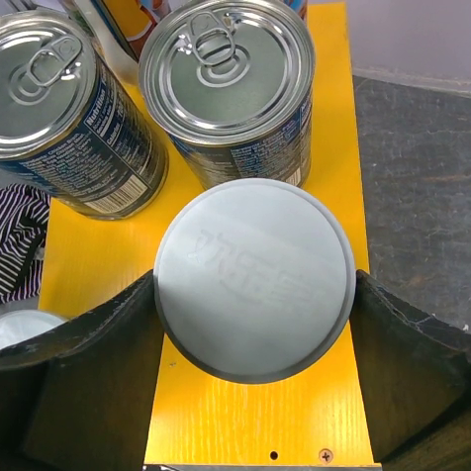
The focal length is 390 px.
Tell me the gap between the fingertips and the pale-lidded can at [253, 292]. Measure in cm.

3.0

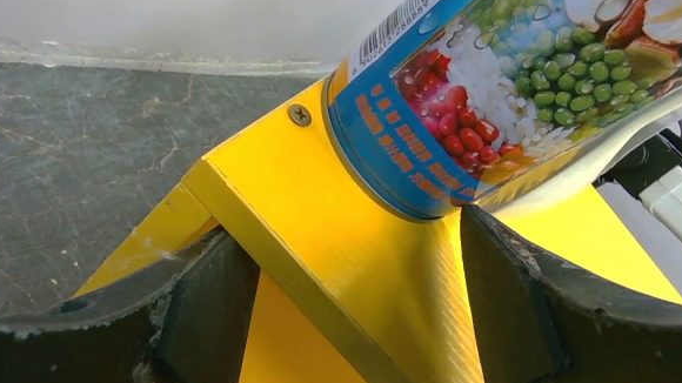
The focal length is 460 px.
Tell me the gap between the fingertips and the tall can at [501, 62]. Measure in cm.

6.7

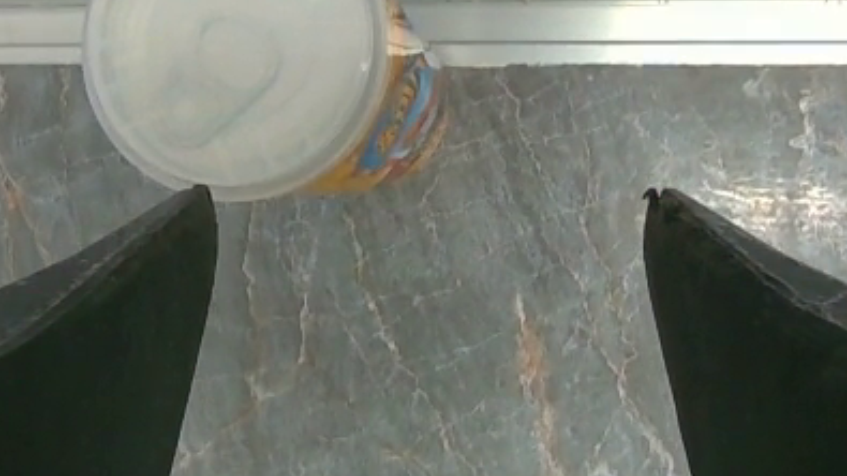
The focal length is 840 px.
Tell me the gap between the fingertips and the rail at [717, 5]. Measure in cm.

23.9

